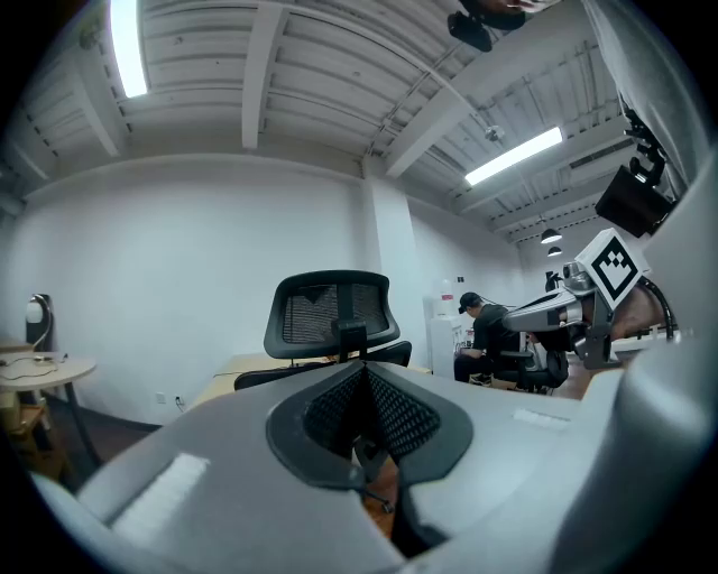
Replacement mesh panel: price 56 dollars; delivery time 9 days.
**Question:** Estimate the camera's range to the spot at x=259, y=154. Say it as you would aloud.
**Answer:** one hundred twenty-seven centimetres

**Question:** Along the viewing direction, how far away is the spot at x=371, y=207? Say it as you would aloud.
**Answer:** one hundred seventy-one centimetres

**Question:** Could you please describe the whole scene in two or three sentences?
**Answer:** This is a wide fisheye view of an indoor workspace with white walls, exposed ceiling beams and long light fixtures. A black mesh chair stands by a light-coloured table near the centre, with a round-topped table on the left. On the right, a person in dark clothes and a cap is seated beyond some robotic equipment that carries a black-and-white square marker.

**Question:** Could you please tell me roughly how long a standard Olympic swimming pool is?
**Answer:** A standard Olympic swimming pool is 50 metres long.

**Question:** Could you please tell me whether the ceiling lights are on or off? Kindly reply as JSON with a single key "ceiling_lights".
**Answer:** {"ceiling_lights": "on"}

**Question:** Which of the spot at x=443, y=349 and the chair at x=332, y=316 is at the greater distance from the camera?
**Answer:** the spot at x=443, y=349

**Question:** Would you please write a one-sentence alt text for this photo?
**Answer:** A fisheye view of a white-walled workspace with a black mesh office chair in the middle and a seated person in the background.

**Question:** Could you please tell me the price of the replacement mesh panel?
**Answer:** The replacement mesh panel costs 56 dollars.

